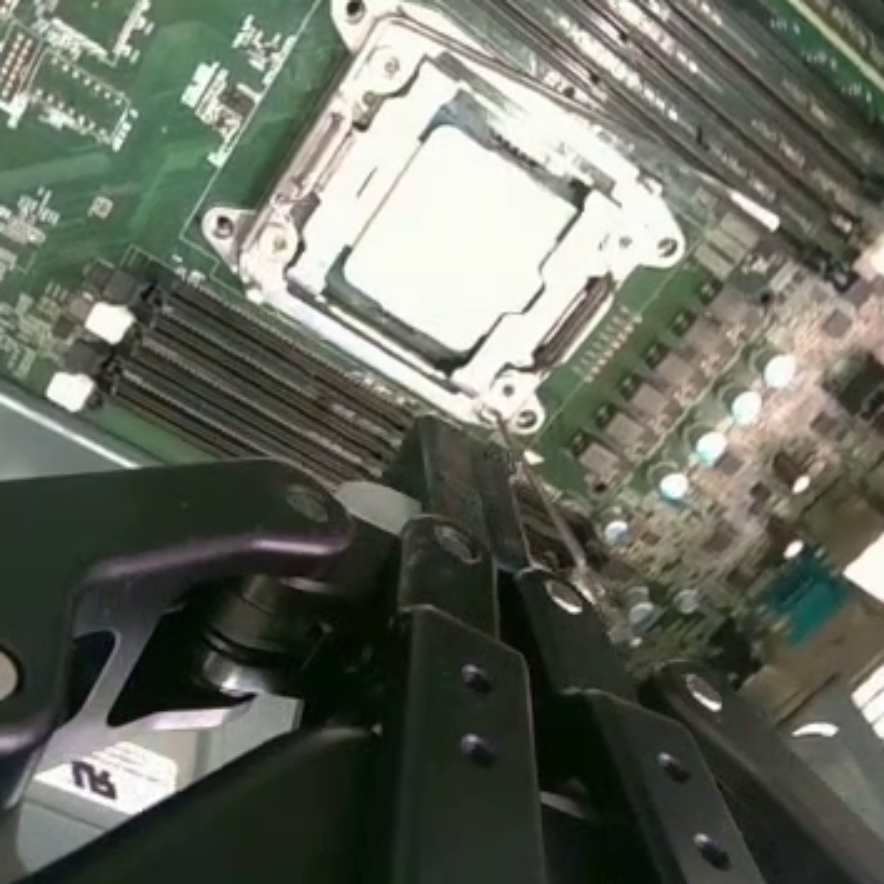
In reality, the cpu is 4.3cm wide.
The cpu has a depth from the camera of 23.5cm.
